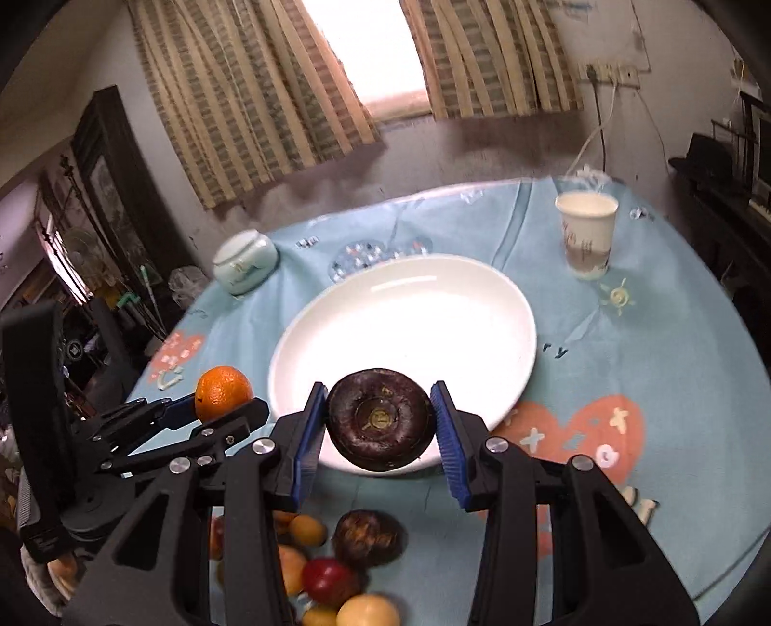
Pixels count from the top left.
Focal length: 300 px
estimated depth of the paper cup at (587, 212) (inches): 9.0
width of the dark brown round fruit at (381, 424) (inches): 1.6
distant one of the dark brown round fruit at (381, 424), the large orange at (223, 387): large orange
the white plate at (432, 318) depth (inches): 12.2
true distance the white plate at (432, 318) to the paper cup at (587, 212) (inches): 7.9
